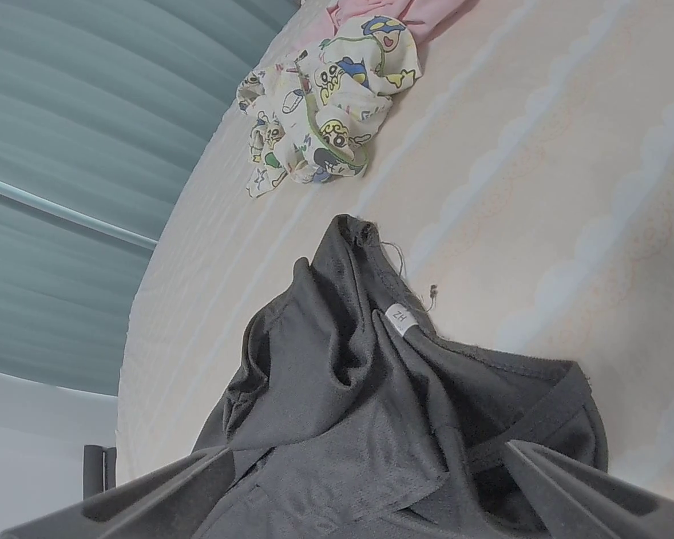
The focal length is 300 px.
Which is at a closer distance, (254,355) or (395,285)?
(395,285)

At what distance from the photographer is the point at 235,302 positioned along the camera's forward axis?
0.346 meters

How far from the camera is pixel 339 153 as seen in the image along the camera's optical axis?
0.222m

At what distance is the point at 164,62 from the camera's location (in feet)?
3.621

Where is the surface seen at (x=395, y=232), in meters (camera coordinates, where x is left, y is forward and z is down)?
(-0.039, 0.197, -0.026)

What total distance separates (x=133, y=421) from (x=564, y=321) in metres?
0.988

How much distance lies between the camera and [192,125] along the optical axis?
1319 mm

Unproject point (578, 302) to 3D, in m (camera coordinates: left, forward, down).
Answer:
(-0.103, 0.102, 0.012)

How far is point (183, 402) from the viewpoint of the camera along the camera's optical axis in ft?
1.293

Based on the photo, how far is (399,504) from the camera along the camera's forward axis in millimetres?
115

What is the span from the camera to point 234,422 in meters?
0.225

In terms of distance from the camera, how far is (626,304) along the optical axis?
3.40 inches

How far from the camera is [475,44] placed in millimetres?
204

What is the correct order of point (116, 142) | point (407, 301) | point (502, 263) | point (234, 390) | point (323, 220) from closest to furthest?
point (502, 263) → point (407, 301) → point (234, 390) → point (323, 220) → point (116, 142)

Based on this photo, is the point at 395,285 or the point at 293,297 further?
the point at 293,297

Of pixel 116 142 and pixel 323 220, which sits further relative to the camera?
pixel 116 142

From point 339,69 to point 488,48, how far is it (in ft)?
0.401

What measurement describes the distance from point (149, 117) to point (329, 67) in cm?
143.5

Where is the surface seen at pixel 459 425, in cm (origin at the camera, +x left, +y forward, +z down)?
(-5.4, 11.3, 6.8)

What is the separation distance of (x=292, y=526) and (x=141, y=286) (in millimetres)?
1409

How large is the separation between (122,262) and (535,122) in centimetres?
196.0

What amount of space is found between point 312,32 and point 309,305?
0.420 m

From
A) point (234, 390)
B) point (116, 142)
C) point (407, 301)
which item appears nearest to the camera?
point (407, 301)
